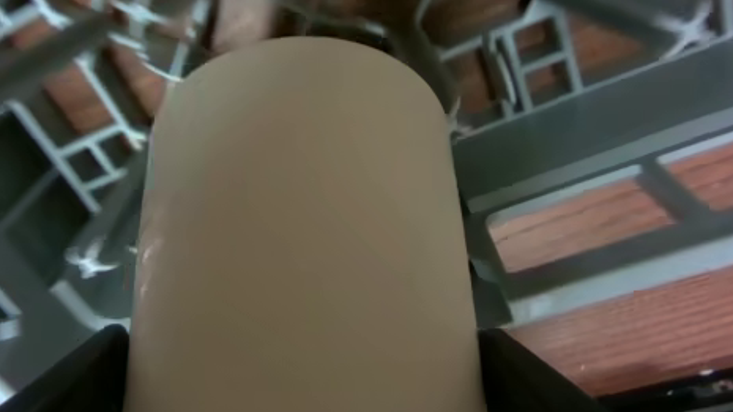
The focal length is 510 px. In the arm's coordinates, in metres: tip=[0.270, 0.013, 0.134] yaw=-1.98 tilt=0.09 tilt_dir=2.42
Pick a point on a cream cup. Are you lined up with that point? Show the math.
Cream cup: pixel (298, 250)
Spot straight below the gripper: (311, 98)
Error right in the picture ≈ -0.001 m
Error up in the picture ≈ 0.028 m (as if seen from straight overhead; perspective puts the point's pixel below the landing spot)
Picture right, in the arm's axes = (cos(yaw), sin(yaw)) = (cos(-1.98), sin(-1.98)) = (-0.398, -0.917)
Picture up, in the arm's axes = (-sin(yaw), cos(yaw)) = (0.917, -0.398)
Move = error right × picture right + error up × picture up = -0.001 × (-0.398, -0.917) + 0.028 × (0.917, -0.398) = (0.026, -0.010) m
Goal = tip + move = (0.270, 0.013) + (0.026, -0.010) = (0.296, 0.003) m
Distance to move = √(0.026² + (-0.010)²) = 0.028 m
Lined up (within 0.02 m)? 0.028 ≥ 0.02, so no
